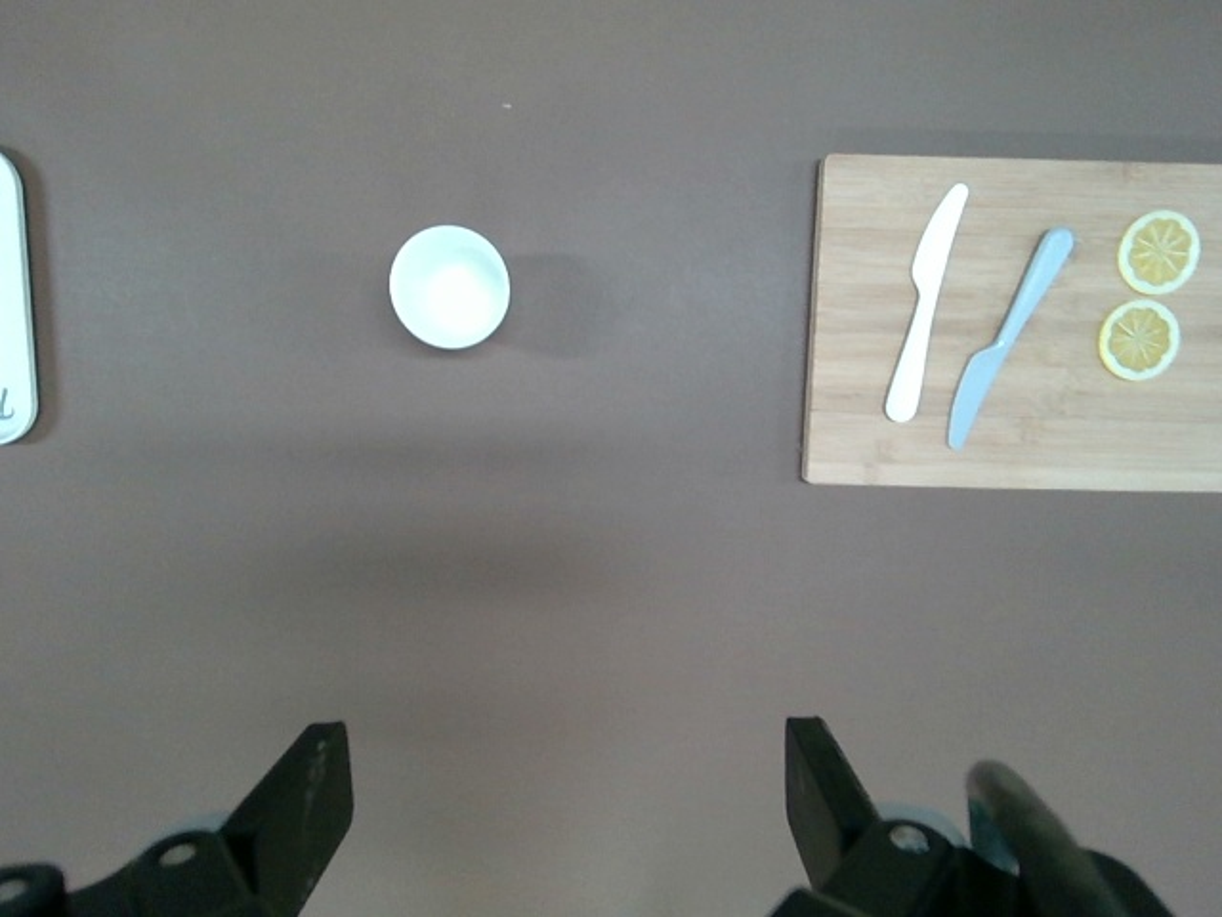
Is the white cup's width bigger than 20 cm?

No

